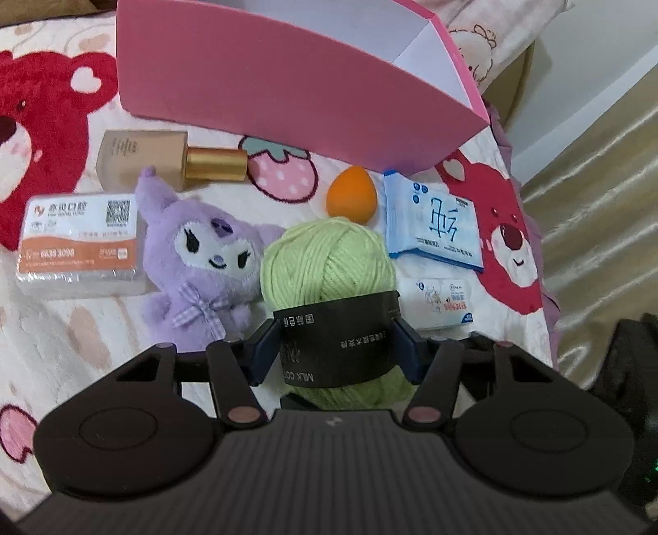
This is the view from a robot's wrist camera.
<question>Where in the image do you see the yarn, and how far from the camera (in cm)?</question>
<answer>column 329, row 263, 14.1 centimeters</answer>
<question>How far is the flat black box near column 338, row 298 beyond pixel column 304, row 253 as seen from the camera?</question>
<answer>Not visible</answer>
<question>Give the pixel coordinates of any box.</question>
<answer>column 287, row 90</answer>
